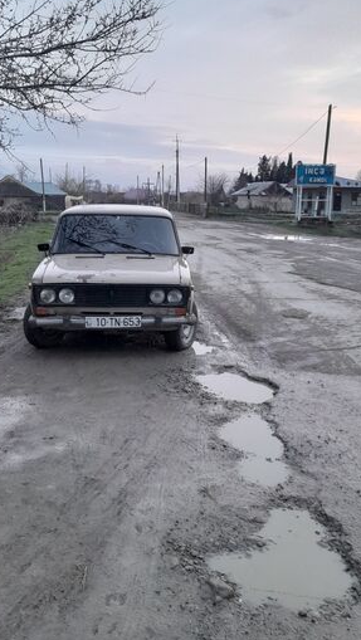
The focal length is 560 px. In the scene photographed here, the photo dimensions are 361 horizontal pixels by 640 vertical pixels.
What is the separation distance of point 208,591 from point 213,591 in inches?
0.9

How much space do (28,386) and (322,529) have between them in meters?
3.16

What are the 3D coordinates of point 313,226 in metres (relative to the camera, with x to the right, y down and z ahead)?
(7.44, -5.20, 30.91)

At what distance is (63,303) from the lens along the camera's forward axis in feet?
19.6

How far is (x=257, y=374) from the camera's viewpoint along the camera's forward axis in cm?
578

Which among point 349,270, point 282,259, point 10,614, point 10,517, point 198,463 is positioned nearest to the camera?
point 10,614

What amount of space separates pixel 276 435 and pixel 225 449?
49 centimetres

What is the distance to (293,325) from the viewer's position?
312 inches

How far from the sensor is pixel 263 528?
304 centimetres

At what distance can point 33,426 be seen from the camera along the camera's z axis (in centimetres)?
433

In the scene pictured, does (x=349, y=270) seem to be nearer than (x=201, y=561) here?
No

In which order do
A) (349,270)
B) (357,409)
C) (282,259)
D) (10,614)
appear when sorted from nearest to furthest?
(10,614) < (357,409) < (349,270) < (282,259)

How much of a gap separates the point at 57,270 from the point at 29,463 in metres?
2.90

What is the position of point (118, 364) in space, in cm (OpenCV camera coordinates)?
(-66, 47, 596)

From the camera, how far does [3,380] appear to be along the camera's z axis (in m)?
5.47

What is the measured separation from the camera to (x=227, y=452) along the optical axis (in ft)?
13.0

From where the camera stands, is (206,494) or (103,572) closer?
(103,572)

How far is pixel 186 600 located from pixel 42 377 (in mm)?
3425

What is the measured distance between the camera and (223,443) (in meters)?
4.12

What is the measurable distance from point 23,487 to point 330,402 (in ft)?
8.99

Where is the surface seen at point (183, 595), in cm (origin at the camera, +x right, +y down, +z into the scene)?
(1, 121, 250)

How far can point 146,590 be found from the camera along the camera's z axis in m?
2.53

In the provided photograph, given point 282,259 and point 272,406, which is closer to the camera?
point 272,406
